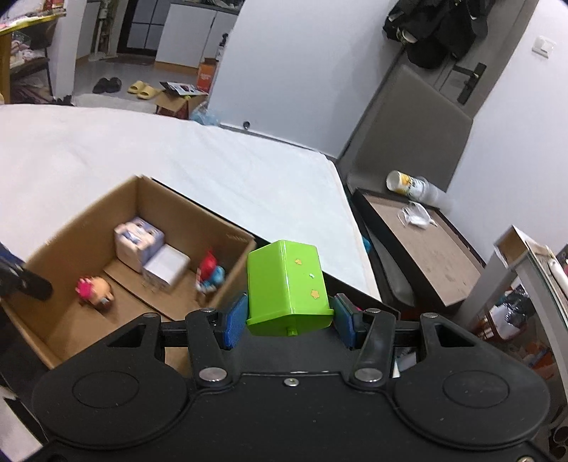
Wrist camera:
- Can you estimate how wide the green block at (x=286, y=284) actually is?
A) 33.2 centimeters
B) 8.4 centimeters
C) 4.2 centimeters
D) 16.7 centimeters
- C)
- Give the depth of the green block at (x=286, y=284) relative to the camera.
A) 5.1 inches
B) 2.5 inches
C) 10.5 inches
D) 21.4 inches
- A)
